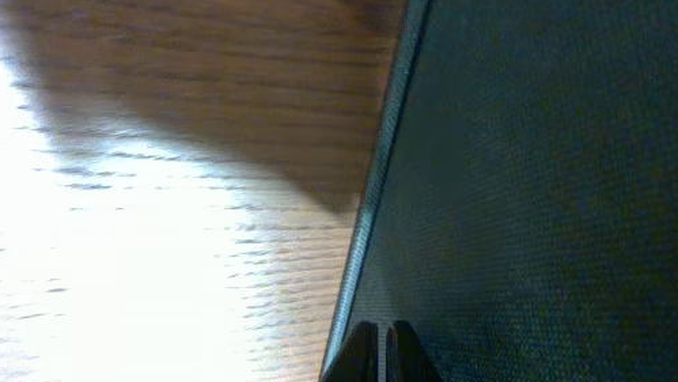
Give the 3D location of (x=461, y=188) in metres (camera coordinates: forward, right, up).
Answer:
(0.091, 0.026, 0.001)

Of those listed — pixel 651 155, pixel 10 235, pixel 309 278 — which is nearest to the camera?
pixel 651 155

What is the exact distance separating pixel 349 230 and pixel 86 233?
5.6 cm

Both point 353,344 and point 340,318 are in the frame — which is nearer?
point 353,344

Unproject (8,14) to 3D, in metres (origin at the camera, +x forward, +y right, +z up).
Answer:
(0.066, -0.046, 0.025)

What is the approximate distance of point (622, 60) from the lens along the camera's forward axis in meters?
0.065

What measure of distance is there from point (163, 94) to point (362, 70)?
0.121 feet

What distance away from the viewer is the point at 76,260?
0.091m

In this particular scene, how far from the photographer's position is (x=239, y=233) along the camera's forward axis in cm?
10.0

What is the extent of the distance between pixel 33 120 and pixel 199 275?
4.5 centimetres

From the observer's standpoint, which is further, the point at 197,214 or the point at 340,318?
the point at 340,318

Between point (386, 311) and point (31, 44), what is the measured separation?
87 mm

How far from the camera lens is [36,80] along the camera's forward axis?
0.071 meters

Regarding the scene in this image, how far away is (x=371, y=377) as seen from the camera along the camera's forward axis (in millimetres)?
74

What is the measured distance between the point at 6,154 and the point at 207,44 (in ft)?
0.120

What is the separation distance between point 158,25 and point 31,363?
0.258 feet

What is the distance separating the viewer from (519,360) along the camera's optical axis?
0.079 metres

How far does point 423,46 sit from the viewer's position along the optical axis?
0.094 metres

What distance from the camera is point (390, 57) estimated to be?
0.088 m

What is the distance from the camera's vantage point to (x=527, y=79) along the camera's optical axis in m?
0.079

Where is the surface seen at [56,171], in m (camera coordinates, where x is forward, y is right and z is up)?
(0.080, -0.048, 0.003)

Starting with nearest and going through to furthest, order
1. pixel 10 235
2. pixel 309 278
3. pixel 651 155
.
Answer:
pixel 651 155, pixel 10 235, pixel 309 278
